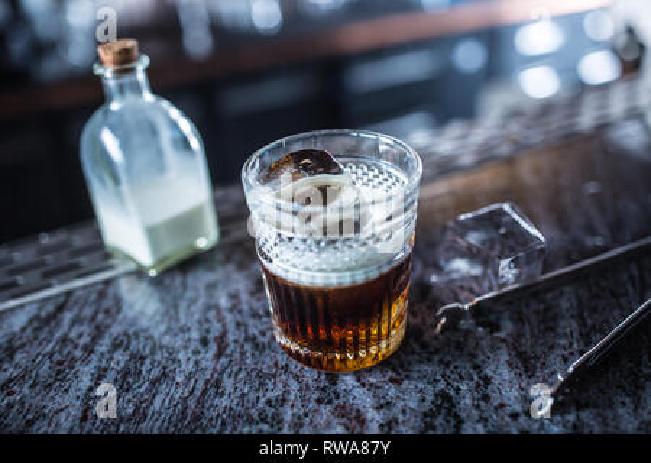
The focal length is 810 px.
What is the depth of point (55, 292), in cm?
48.3
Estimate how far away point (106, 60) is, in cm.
45.5
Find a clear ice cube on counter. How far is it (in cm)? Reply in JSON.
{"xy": [488, 252], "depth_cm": 44.4}
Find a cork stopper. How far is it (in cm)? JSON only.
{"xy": [117, 52], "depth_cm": 45.2}
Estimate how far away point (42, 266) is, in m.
0.512
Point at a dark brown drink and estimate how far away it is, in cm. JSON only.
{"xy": [340, 319], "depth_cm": 39.8}
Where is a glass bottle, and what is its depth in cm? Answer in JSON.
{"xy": [145, 167], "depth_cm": 47.7}
